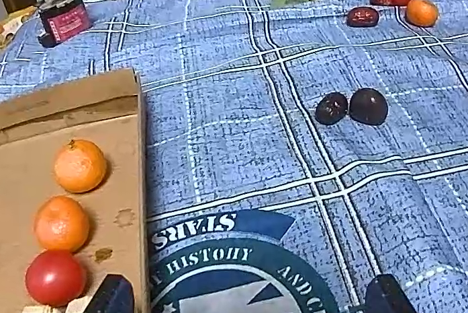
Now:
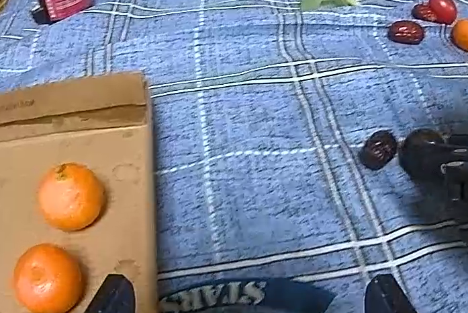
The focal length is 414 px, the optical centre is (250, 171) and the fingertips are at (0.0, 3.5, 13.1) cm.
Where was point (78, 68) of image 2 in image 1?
[82, 75]
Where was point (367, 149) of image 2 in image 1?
[320, 108]
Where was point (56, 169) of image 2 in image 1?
[67, 144]
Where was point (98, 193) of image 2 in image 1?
[102, 161]
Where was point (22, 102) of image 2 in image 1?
[38, 102]
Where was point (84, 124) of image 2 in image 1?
[89, 117]
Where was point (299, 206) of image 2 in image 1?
[264, 156]
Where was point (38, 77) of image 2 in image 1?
[49, 85]
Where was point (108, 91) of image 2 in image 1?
[108, 86]
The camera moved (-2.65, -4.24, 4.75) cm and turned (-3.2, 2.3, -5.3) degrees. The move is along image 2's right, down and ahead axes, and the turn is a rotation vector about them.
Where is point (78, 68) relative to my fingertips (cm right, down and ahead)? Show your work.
Match in image 1: (82, 75)
Lens distortion: large, but it mostly cancels out here
Without the rotation = (82, 75) rotated by (3.2, -2.3, 5.3) degrees = (71, 32)
Disparity in y = 32 - 68 = -36 px
Pixels from centre = 32 - 171 = -139 px
Depth = (focal length * move down - pixels from centre * move ahead) / disparity = (414 * (-4.24) - (-139) * 4.75) / (-36) = (-1755.36 - (-660.25)) / (-36) = -1095.11 / (-36) = 30.4 cm
Right of the camera: about -13.8 cm
Down from the camera: about -8.1 cm
Offset = (right, down, depth) - fingertips = (-13.8, -8.1, 30.4) - (0.0, 3.5, 13.1) = (-13.8, -11.6, 17.3) cm
Would closing now pinch that exact spot? no
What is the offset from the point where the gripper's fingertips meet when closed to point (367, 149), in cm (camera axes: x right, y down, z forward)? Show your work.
Match in image 1: (320, 108)
Lens distortion: small
Without the rotation = (320, 108) rotated by (3.2, -2.3, 5.3) degrees = (310, 91)
Disparity in y = 91 - 149 = -58 px
Pixels from centre = 91 - 171 = -80 px
Depth = (focal length * move down - pixels from centre * move ahead) / disparity = (414 * (-4.24) - (-80) * 4.75) / (-58) = (-1755.36 - (-380)) / (-58) = -1375.36 / (-58) = 23.7 cm
Right of the camera: about 6.9 cm
Down from the camera: about -1.3 cm
Offset = (right, down, depth) - fingertips = (6.9, -1.3, 23.7) - (0.0, 3.5, 13.1) = (6.9, -4.8, 10.6) cm
Would closing now pinch that exact spot? no
